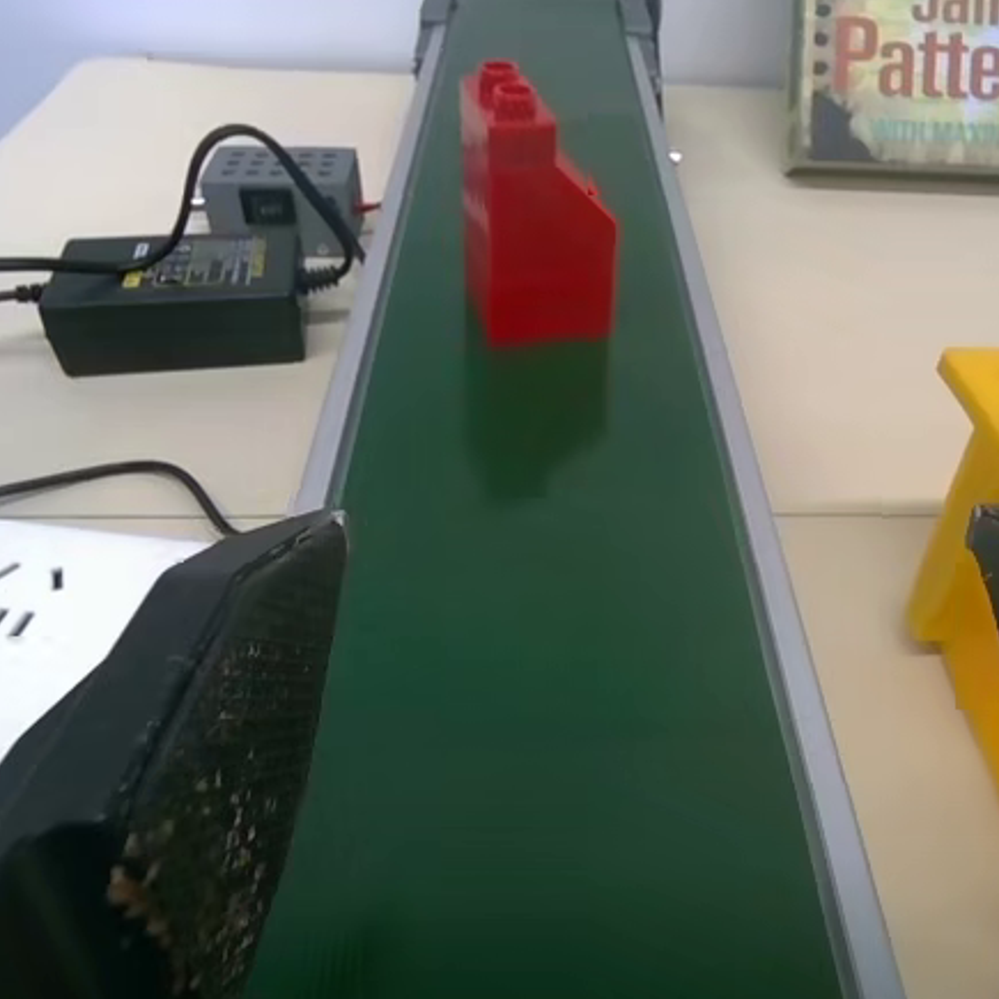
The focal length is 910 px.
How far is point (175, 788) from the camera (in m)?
0.06
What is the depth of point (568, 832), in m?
0.13
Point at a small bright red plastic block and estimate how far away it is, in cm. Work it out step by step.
Location: (538, 228)
Edge pixels: (536, 95), (544, 341)
Size in pixels = √((544 − 536)² + (341 − 95)²) = 246 px
True size ≈ 5.8 cm
Depth = focal length × true size / size in pixels = 910 × 5.8 / 246 = 21.5 cm
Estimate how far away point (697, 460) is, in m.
0.20
